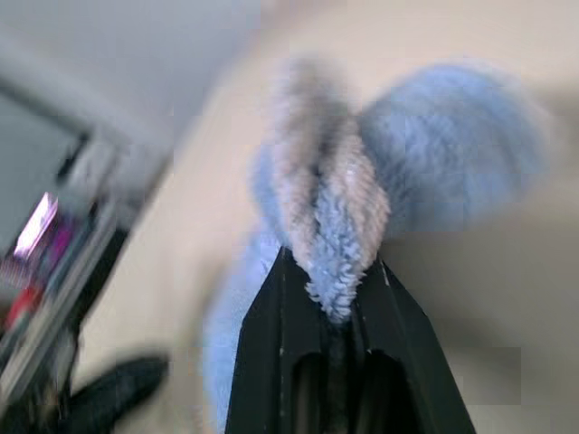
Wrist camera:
The distance between the lens and the terry cloth located at (336, 231) is 7 cm.
In this image, the depth of the spot at (154, 372) is roughly 21 cm.
The distance from the camera to the spot at (298, 211) is 7 cm.
The spot at (360, 203) is at a depth of 7 cm.
